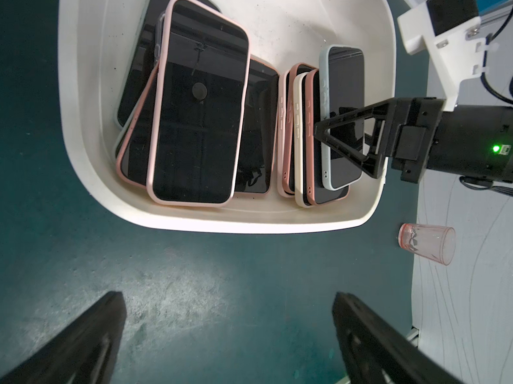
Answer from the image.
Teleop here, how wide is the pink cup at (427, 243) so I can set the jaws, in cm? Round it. About 6 cm.
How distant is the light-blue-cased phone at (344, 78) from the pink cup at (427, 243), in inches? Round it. About 16 in.
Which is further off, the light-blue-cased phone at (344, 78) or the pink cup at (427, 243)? The pink cup.
